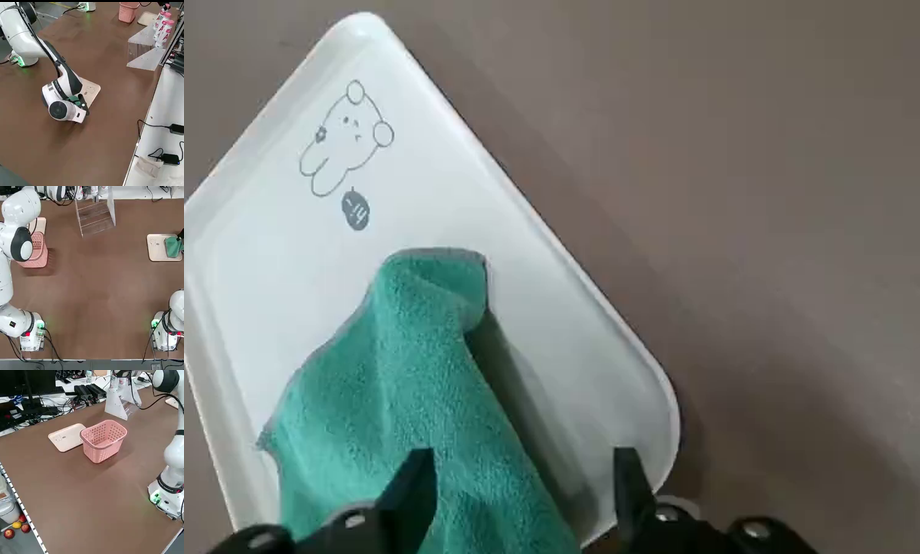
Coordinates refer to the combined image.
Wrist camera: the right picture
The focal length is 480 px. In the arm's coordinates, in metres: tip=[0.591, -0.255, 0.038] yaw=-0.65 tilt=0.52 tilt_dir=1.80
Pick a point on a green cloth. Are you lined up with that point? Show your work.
Green cloth: at (423, 417)
Where the gripper would land: (530, 461)
Gap right in the picture ≈ -0.032 m
Gap up in the picture ≈ 0.014 m
Picture right, in the arm's axes = (cos(yaw), sin(yaw)) = (cos(-0.65), sin(-0.65)) = (0.796, -0.605)
Picture up, in the arm's axes = (-sin(yaw), cos(yaw)) = (0.605, 0.796)
Move = gap right · picture right + gap up · picture up = -0.032 · (0.796, -0.605) + 0.014 · (0.605, 0.796) = (-0.017, 0.031) m
New position = tip + move = (0.591, -0.255) + (-0.017, 0.031) = (0.574, -0.224) m
Length of the move = √((-0.017)² + 0.031²) = 0.035 m
Lined up (within 0.02 m)? 0.035 ≥ 0.02, so no
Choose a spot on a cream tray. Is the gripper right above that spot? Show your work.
Cream tray: at (283, 234)
Where the gripper would land: (530, 461)
Gap right in the picture ≈ -0.179 m
Gap up in the picture ≈ 0.116 m
Picture right, in the arm's axes = (cos(yaw), sin(yaw)) = (cos(-0.65), sin(-0.65)) = (0.796, -0.605)
Picture up, in the arm's axes = (-sin(yaw), cos(yaw)) = (0.605, 0.796)
Move = gap right · picture right + gap up · picture up = -0.179 · (0.796, -0.605) + 0.116 · (0.605, 0.796) = (-0.072, 0.201) m
New position = tip + move = (0.591, -0.255) + (-0.072, 0.201) = (0.519, -0.054) m
Length of the move = √((-0.072)² + 0.201²) = 0.214 m
Lined up (within 0.02 m)? 0.214 ≥ 0.02, so no
